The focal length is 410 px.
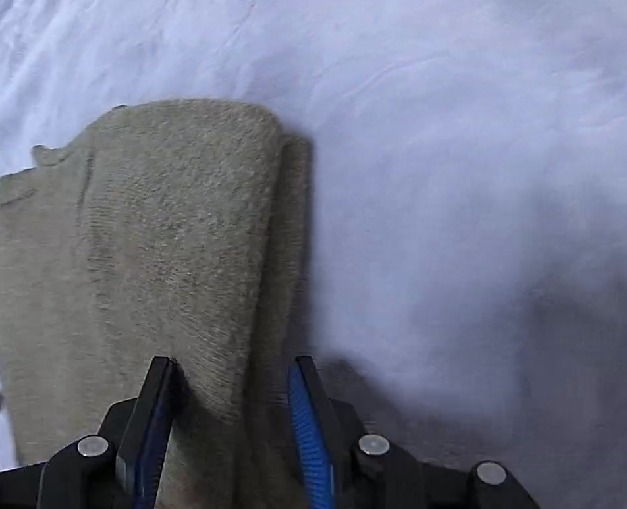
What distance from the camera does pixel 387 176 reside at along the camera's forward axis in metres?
0.121

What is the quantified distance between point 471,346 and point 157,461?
8.9 centimetres

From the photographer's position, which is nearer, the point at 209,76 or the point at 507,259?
the point at 507,259

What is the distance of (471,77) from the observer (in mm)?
108

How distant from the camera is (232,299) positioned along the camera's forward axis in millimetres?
115

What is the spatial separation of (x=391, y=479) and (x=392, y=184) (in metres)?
0.082

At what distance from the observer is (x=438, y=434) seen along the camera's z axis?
0.110 m

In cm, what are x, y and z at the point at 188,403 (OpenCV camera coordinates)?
(-3.7, 4.6, 11.4)

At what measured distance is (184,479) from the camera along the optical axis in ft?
0.367

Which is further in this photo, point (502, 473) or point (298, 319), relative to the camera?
point (298, 319)

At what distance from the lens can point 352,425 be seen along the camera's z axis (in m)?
0.092

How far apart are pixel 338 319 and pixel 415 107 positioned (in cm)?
7.0

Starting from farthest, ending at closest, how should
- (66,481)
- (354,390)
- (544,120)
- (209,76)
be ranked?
(209,76), (354,390), (544,120), (66,481)

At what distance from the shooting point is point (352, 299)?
12.6 cm

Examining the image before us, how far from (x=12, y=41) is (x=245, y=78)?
1.057ft

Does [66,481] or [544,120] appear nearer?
[66,481]

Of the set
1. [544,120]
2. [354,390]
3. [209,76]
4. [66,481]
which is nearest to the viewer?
[66,481]

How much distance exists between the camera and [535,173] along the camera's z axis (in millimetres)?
100

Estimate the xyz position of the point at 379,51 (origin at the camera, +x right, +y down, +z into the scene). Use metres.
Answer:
(0.025, -0.066, 0.121)

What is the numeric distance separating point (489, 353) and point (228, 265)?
0.080 m

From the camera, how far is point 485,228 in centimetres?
10.7

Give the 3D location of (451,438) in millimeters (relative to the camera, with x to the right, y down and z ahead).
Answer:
(44, 54, 108)

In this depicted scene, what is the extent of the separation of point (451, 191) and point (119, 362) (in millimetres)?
128
